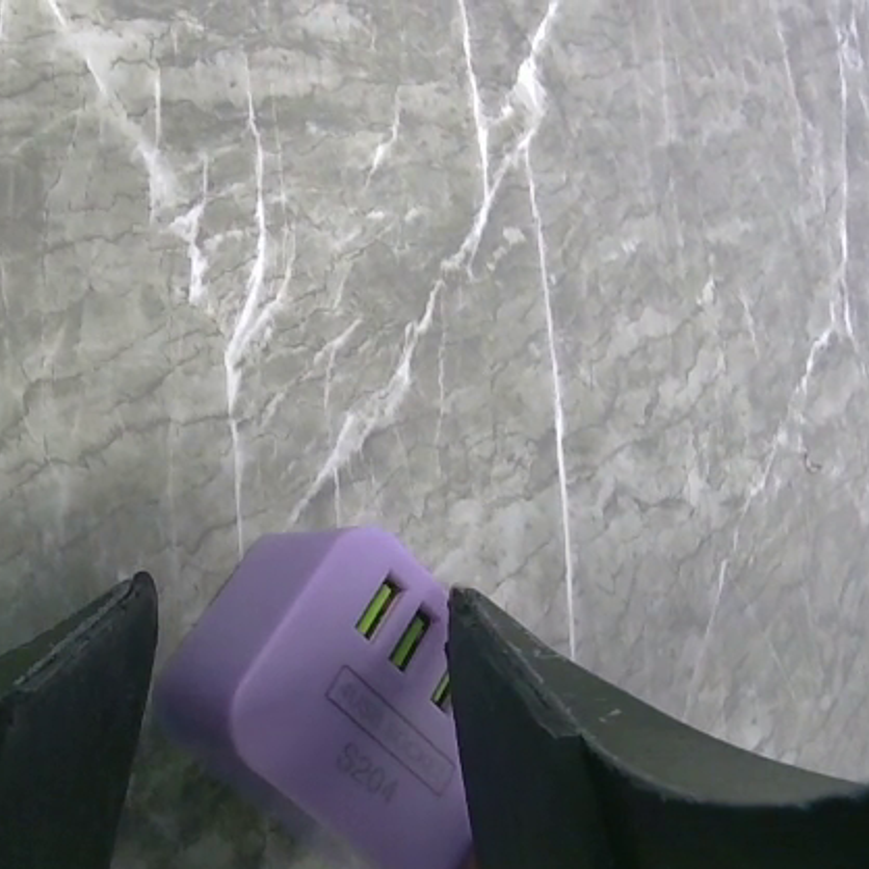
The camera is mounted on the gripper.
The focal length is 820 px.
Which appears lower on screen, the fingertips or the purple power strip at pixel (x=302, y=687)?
The purple power strip at pixel (x=302, y=687) is lower in the photo.
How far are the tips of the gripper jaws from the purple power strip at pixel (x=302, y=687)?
The distance from the fingertips to the purple power strip at pixel (x=302, y=687) is 1.7 cm.
